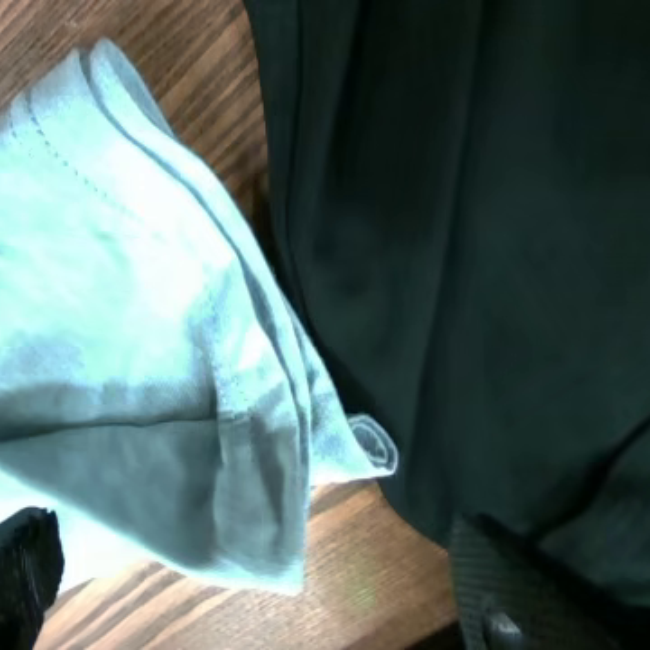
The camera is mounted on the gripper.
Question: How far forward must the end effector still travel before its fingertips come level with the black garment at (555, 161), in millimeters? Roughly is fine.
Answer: 89 millimetres

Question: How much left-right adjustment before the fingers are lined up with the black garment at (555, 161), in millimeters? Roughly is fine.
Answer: right: 80 millimetres

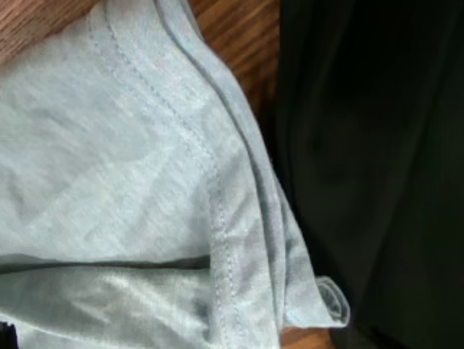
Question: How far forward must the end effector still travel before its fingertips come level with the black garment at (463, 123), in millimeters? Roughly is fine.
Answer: 81 millimetres

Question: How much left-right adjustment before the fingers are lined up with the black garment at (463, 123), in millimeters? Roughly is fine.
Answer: right: 96 millimetres

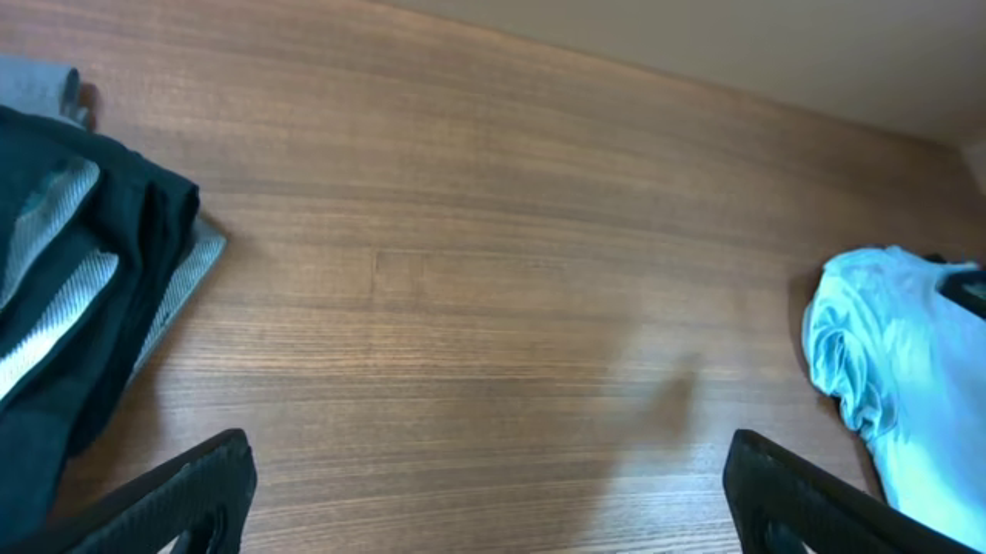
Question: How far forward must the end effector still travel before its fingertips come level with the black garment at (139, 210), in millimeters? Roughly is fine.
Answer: 192 millimetres

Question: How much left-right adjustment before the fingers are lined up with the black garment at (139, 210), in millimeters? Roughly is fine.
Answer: left: 196 millimetres

